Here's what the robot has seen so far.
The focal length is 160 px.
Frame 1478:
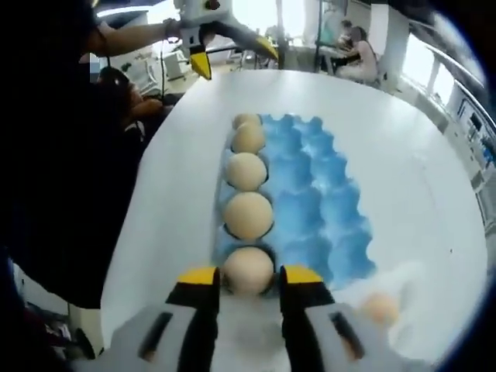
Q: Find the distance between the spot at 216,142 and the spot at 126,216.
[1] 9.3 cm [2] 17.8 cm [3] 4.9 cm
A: [2] 17.8 cm
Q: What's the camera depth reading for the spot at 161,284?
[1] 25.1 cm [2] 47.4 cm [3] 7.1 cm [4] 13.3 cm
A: [4] 13.3 cm
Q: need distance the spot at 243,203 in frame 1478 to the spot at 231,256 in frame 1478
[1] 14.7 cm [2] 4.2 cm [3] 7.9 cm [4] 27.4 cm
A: [2] 4.2 cm
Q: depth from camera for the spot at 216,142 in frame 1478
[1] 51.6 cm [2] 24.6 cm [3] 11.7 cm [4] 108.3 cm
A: [2] 24.6 cm
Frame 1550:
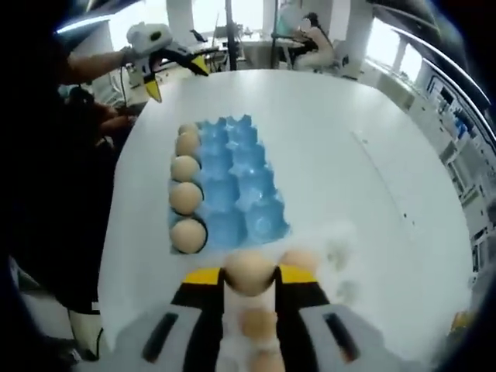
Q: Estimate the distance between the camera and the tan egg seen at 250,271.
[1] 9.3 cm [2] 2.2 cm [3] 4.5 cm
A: [1] 9.3 cm
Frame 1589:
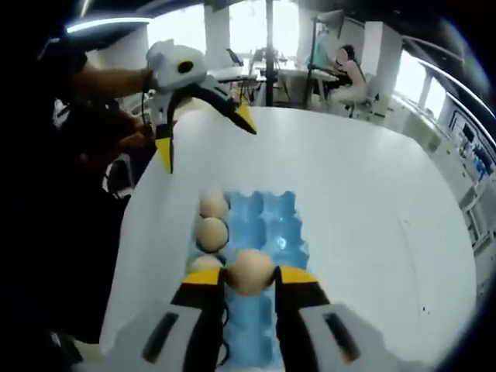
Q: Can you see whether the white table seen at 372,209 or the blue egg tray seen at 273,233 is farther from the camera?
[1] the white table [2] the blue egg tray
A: [1] the white table
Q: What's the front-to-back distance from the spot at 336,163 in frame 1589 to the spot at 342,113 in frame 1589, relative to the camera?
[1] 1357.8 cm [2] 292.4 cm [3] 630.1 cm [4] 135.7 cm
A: [4] 135.7 cm
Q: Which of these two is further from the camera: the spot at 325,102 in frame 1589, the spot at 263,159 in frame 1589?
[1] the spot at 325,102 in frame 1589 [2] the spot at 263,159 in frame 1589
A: [1] the spot at 325,102 in frame 1589
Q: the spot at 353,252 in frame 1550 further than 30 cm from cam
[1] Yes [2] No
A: [2] No
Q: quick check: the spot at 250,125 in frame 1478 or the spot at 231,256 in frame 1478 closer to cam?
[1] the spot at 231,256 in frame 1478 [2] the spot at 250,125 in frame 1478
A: [1] the spot at 231,256 in frame 1478
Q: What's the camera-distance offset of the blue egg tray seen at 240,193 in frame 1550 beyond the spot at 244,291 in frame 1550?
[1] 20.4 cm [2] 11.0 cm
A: [2] 11.0 cm
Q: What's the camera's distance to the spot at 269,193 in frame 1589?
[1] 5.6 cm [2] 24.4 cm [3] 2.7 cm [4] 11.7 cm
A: [2] 24.4 cm
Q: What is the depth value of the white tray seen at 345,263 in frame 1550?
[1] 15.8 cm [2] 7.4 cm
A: [1] 15.8 cm
